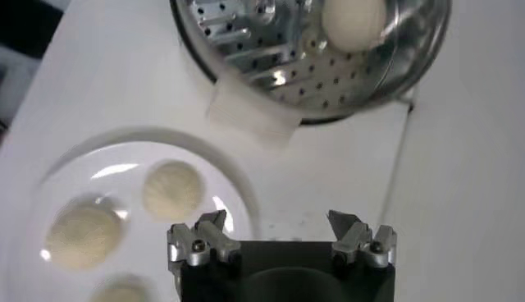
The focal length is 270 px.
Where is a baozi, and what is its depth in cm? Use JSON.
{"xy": [353, 24], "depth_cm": 30.2}
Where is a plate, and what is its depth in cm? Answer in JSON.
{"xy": [107, 157], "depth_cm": 36.9}
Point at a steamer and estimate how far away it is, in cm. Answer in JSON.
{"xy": [271, 57], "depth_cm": 31.0}
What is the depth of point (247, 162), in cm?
44.4
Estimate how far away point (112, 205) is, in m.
0.384
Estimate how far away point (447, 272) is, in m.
0.534
